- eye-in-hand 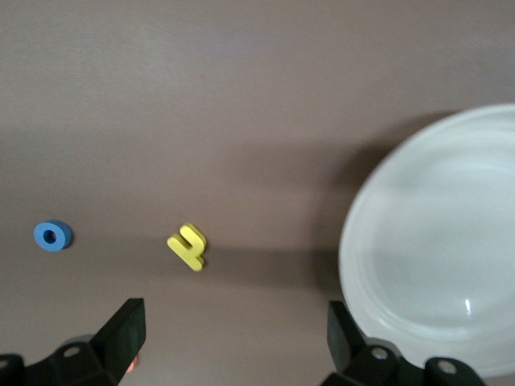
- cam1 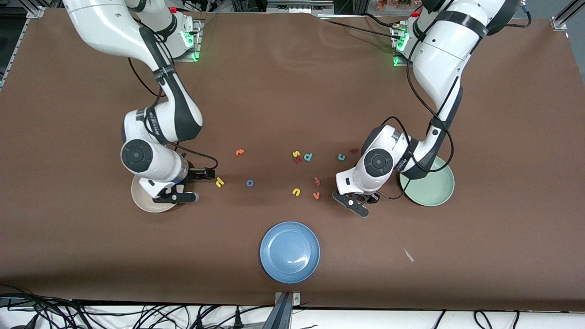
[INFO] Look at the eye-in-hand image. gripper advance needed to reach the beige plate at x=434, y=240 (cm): 6.6
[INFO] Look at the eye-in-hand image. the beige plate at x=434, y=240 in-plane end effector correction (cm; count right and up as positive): (14.1, 1.8)
